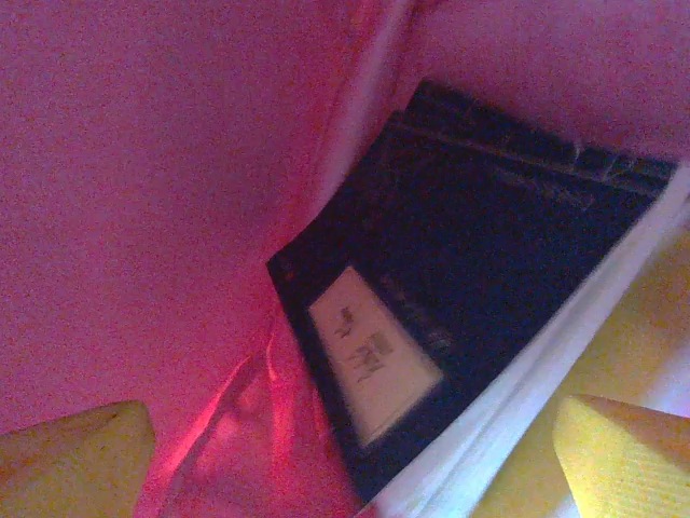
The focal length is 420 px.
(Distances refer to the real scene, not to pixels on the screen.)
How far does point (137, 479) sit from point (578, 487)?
92 mm

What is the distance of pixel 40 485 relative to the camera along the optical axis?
0.06 m

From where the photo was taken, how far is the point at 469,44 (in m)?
0.16

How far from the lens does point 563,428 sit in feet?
0.30

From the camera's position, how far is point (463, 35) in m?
0.16

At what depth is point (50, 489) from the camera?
64mm

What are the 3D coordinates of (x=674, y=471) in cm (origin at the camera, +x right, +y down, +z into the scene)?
(4.8, 3.1, 6.1)

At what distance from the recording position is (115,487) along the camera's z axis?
0.08 meters

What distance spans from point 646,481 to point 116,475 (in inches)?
3.69

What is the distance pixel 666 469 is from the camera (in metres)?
0.06

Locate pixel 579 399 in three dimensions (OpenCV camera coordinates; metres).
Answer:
(0.047, 0.029, 0.084)

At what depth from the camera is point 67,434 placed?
0.243 feet

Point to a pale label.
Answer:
(374,356)
